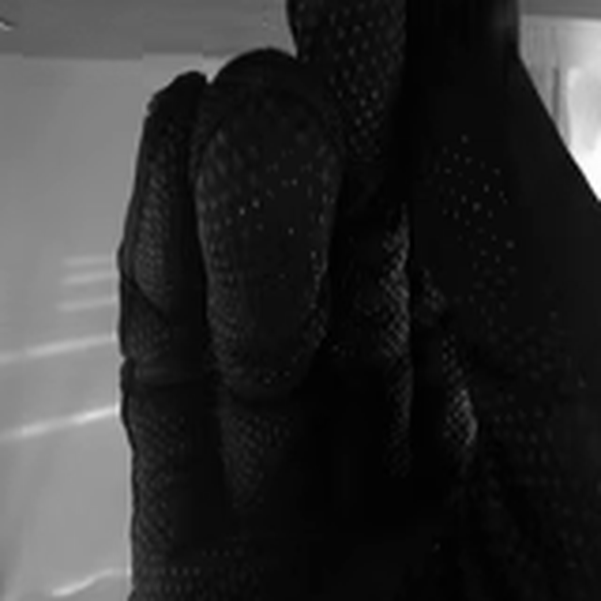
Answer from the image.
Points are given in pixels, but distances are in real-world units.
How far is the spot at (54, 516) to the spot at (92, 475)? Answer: 10.0 centimeters
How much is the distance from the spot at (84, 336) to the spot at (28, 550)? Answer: 32.7 centimeters
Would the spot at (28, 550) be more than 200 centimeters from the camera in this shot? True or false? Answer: false
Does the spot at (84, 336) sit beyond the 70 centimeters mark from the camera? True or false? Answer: true
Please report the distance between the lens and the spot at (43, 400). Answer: 108.0 centimeters
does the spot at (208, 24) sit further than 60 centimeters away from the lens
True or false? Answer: false
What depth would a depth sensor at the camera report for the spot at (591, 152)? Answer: 272.2 centimeters
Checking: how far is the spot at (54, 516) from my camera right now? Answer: 111.9 centimeters
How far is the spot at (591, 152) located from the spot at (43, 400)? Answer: 315.7 centimeters
